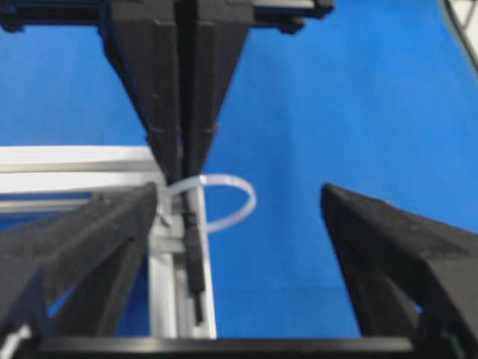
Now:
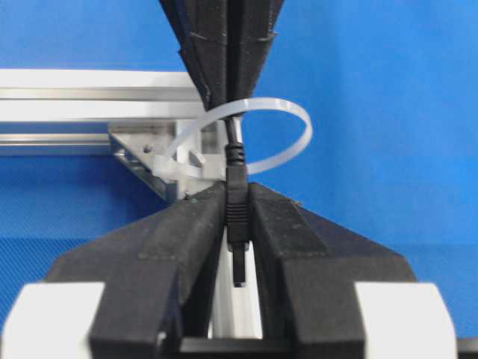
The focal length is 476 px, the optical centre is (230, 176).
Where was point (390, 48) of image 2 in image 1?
[332, 116]
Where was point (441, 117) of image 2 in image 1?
[374, 174]
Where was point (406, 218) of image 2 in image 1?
hidden
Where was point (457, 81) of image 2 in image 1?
[389, 142]
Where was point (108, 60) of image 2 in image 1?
[91, 135]
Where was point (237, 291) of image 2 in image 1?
[198, 330]
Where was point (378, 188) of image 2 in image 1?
[320, 238]
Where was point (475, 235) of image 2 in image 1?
hidden
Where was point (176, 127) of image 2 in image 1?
hidden
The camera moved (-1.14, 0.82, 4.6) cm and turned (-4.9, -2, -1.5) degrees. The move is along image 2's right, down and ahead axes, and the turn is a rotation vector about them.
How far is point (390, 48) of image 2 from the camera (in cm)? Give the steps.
Same point in image 1: (332, 116)
Lens distortion: small
Without the rotation = (332, 116) rotated by (4.9, 2, 1.5) degrees = (353, 76)
Parallax in x = 353 − 390 = -37 px
Pixels from centre = 353 − 230 = 123 px
Depth = (focal length × move right − pixels from centre × move ahead) / parallax = (476 × (-1.14) − 123 × 4.6) / (-37) = (-542.64 − 565.8) / (-37) = -1108.44 / (-37) = 30.0 cm
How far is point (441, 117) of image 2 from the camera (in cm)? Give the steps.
Same point in image 1: (374, 174)
Lens distortion: small
Without the rotation = (374, 174) rotated by (4.9, 2, 1.5) degrees = (393, 137)
Parallax in x = 393 − 441 = -48 px
Pixels from centre = 393 − 230 = 163 px
Depth = (focal length × move right − pixels from centre × move ahead) / parallax = (476 × (-1.14) − 163 × 4.6) / (-48) = (-542.64 − 749.8) / (-48) = -1292.44 / (-48) = 26.9 cm
